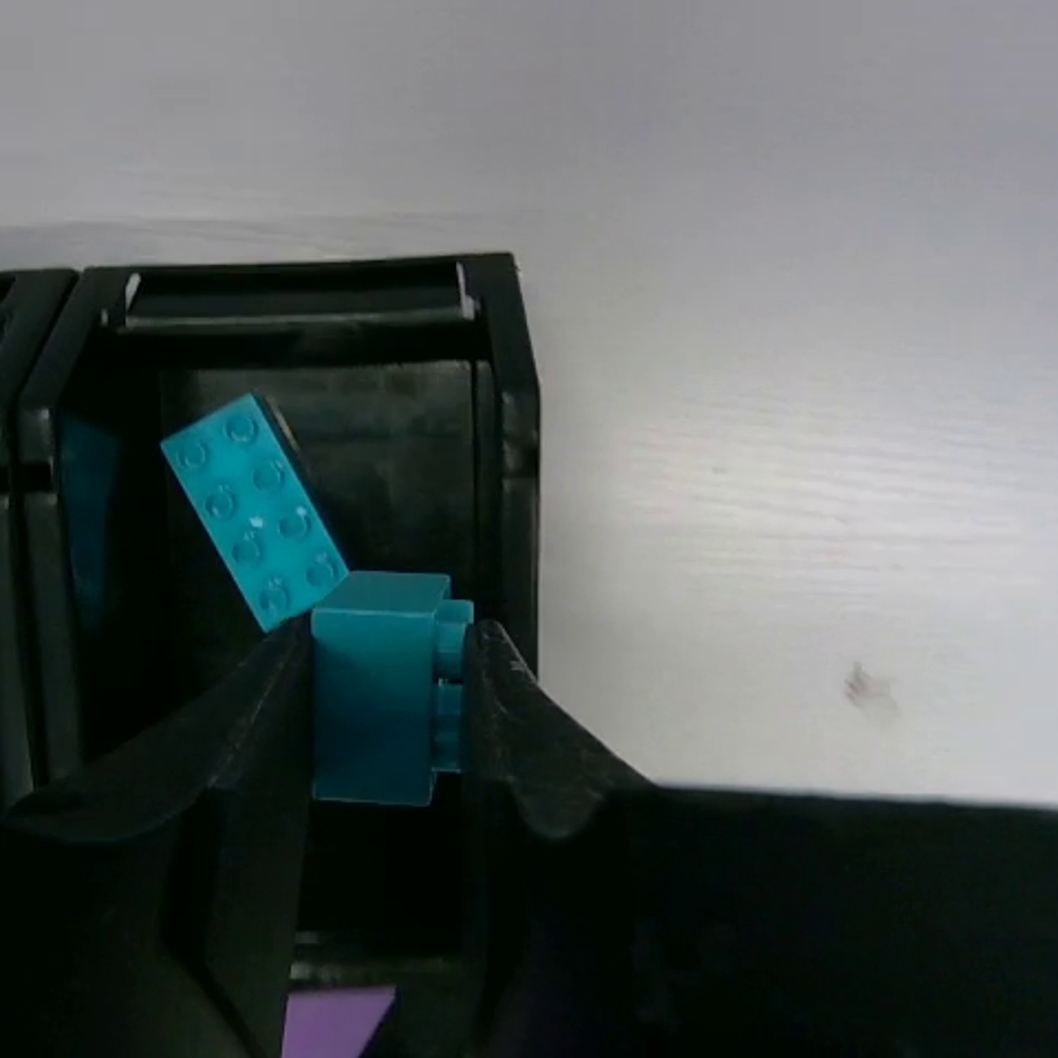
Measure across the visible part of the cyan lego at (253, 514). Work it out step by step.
Real size ≈ 3.1 cm
Edge pixels: (210, 538), (303, 487)
Apparent size = sqrt((303 - 210)^2 + (538 - 487)^2) = 106 px
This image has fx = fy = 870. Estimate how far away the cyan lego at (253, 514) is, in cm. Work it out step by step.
Distance = focal length * real size / apparent size = 870 * 3.1 / 106 = 25.4 cm
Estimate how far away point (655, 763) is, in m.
0.28
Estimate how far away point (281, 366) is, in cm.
26.4
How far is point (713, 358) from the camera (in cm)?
26.8
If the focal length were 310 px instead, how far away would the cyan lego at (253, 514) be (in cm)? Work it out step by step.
Distance = focal length * real size / apparent size = 310 * 3.1 / 106 = 9.1 cm
